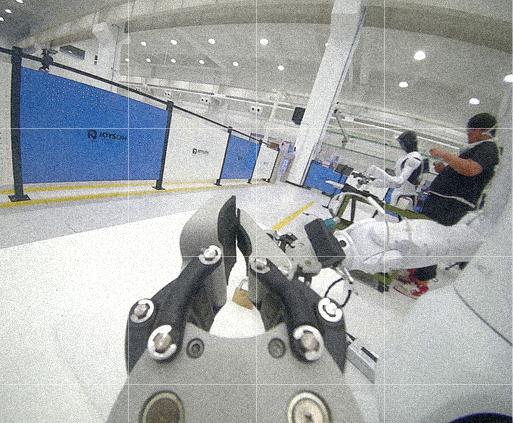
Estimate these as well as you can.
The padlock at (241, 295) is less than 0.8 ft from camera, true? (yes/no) No.
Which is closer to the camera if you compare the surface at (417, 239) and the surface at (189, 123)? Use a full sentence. Weighing the surface at (417, 239) against the surface at (189, 123) for camera distance, the nearer is the surface at (417, 239).
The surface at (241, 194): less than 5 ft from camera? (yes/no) No.
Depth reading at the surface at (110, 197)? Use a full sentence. Judging by eye, the surface at (110, 197) is 6.5 ft from the camera.
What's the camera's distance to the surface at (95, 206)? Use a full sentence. Judging by eye, the surface at (95, 206) is 5.8 ft from the camera.
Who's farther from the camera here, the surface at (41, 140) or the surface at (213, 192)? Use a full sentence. Out of the surface at (41, 140) and the surface at (213, 192), the one further from the camera is the surface at (213, 192).
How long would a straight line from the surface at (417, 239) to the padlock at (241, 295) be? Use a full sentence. The Euclidean distance from the surface at (417, 239) to the padlock at (241, 295) measures 1.2 ft.
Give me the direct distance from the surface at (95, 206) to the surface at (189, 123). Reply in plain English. Straight-line distance, the surface at (95, 206) to the surface at (189, 123): 5.7 ft.
